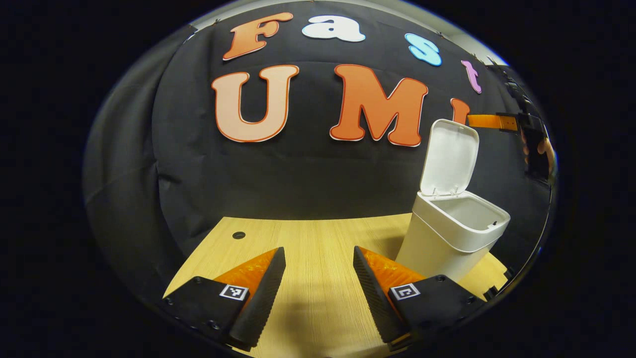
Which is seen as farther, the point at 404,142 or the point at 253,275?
the point at 404,142

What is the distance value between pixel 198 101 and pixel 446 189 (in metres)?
0.843

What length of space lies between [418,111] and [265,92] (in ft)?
1.761

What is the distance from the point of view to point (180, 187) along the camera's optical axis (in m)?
0.452

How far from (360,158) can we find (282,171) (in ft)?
0.890

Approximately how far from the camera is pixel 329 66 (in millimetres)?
375

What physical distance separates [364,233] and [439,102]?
0.701 meters

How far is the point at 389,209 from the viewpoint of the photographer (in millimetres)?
638

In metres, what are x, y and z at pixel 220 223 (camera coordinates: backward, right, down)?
(-0.611, -0.443, 0.205)

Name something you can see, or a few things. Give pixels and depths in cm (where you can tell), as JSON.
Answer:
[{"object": "white bin", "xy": [454, 238]}, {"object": "wooden table", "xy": [318, 238], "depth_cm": 57.5}]

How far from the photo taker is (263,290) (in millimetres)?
74

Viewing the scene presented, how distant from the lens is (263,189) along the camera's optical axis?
0.558 metres

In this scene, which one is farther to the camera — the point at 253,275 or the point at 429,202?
the point at 429,202

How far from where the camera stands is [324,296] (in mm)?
339

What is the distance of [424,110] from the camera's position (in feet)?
1.444

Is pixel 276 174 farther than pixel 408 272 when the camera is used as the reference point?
Yes

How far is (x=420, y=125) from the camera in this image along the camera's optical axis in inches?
18.48

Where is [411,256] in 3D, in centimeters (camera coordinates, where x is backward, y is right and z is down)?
(-29.8, 22.9, 20.2)
